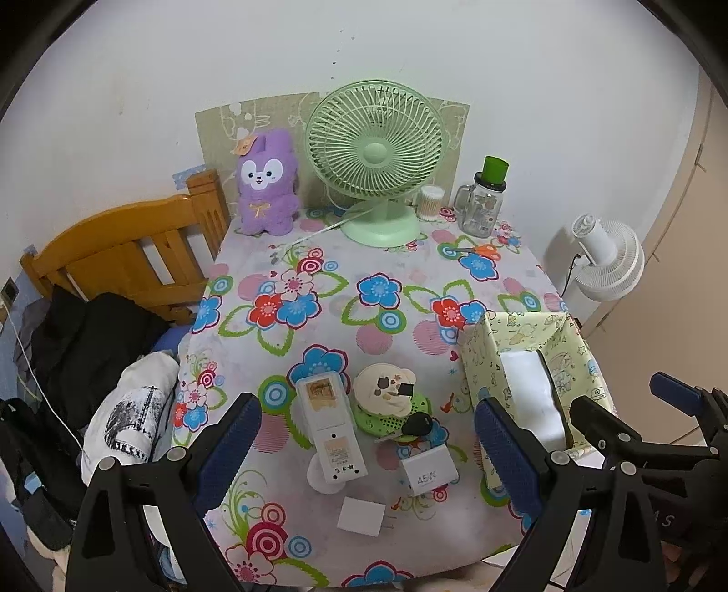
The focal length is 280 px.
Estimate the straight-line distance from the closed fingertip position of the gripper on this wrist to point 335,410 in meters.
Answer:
0.184

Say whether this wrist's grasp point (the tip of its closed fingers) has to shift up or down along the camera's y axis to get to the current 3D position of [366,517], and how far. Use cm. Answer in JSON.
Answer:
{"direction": "down", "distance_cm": 17.9}

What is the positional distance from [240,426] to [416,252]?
511 millimetres

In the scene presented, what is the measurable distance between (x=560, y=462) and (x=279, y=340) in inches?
15.63

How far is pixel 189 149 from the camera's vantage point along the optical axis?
0.455m

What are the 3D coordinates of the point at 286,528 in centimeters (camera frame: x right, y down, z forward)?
(-9.3, 24.5, 24.8)

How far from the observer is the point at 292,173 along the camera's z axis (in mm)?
505

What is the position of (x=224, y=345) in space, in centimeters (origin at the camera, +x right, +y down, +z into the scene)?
(-22.3, 4.4, 39.7)

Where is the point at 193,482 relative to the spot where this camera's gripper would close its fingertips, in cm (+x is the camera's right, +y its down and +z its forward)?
(-5.1, 1.4, -7.0)

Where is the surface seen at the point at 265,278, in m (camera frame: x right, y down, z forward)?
(-0.188, -0.072, 0.489)

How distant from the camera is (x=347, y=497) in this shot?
0.260 meters

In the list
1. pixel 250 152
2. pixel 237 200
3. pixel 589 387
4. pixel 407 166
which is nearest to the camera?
pixel 589 387

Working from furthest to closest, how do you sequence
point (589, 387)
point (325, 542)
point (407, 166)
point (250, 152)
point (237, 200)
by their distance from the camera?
point (237, 200)
point (250, 152)
point (407, 166)
point (589, 387)
point (325, 542)

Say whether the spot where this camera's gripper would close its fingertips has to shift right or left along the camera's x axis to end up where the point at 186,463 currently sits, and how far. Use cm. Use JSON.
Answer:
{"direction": "left", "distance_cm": 5.6}

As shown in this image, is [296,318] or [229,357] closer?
[229,357]

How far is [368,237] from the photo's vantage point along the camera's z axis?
555 mm

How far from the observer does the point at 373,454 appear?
0.314m

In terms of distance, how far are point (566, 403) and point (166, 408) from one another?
2.472ft

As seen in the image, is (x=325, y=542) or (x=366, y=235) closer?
(x=325, y=542)

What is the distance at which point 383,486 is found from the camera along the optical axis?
0.948 ft

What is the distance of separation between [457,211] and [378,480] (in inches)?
24.35

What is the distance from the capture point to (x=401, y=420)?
1.099ft

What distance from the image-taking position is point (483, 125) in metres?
0.510

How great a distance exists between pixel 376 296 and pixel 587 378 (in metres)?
0.358

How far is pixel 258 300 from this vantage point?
45.7 cm

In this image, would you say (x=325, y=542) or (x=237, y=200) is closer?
(x=325, y=542)

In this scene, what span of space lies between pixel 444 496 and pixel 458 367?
18.7 cm
